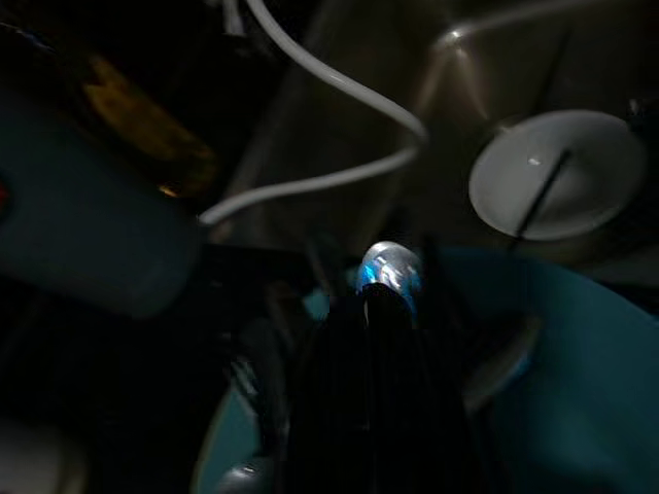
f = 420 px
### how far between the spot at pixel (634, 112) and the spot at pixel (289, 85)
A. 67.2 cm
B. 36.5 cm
B.

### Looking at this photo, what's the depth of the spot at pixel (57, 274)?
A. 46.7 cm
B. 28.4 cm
B.

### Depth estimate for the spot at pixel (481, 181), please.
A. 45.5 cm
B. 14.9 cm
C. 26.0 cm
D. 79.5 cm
A.

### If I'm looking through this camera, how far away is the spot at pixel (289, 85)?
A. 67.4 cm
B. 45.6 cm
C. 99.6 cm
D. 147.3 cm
B.

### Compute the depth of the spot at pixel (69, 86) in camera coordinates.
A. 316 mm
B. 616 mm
A.

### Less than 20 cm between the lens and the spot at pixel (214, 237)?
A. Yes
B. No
B.

